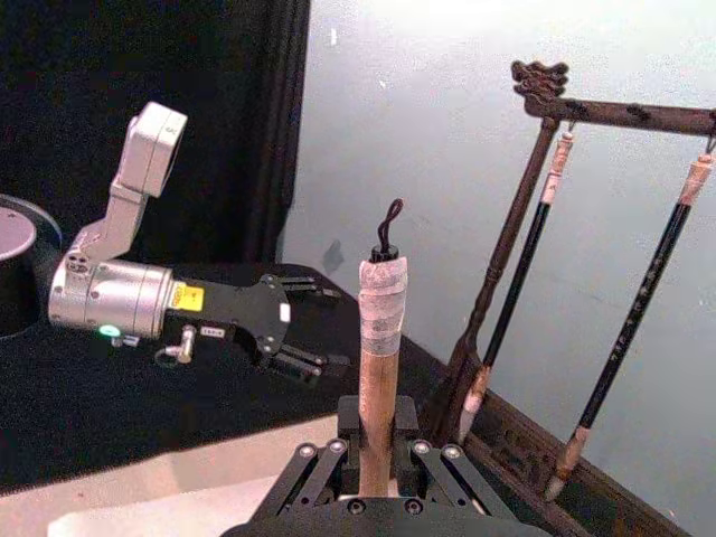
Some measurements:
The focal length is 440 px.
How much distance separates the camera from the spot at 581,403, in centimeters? 48.2 cm.
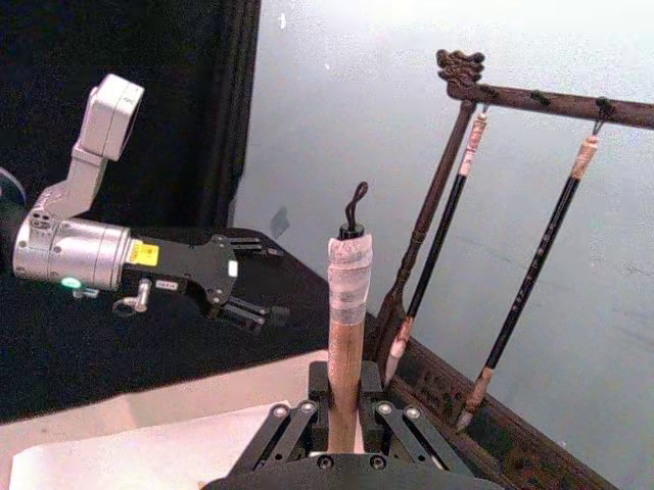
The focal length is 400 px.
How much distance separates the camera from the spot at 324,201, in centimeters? 75.5 cm.
